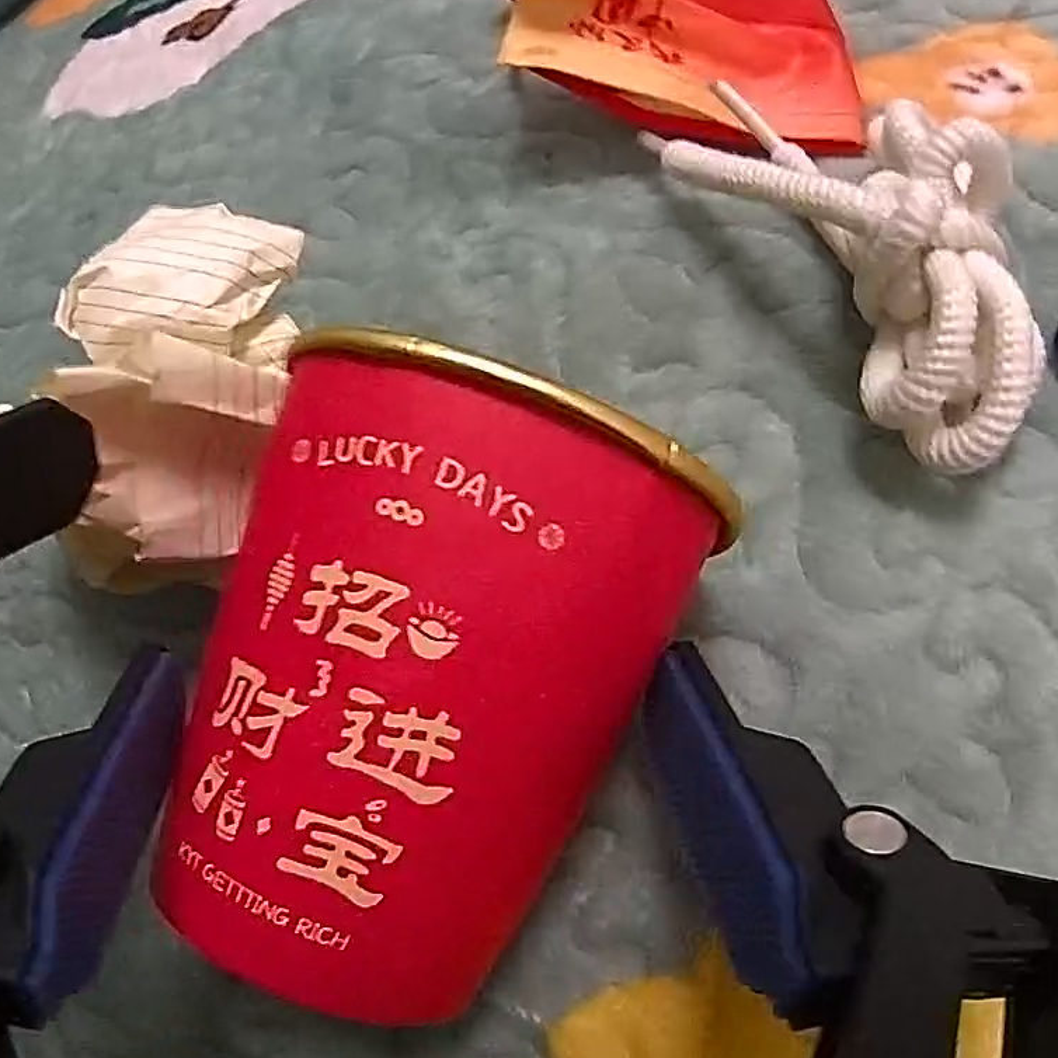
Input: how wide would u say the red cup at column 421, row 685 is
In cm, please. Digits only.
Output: 5
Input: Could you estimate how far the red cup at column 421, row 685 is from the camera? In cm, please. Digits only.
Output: 9
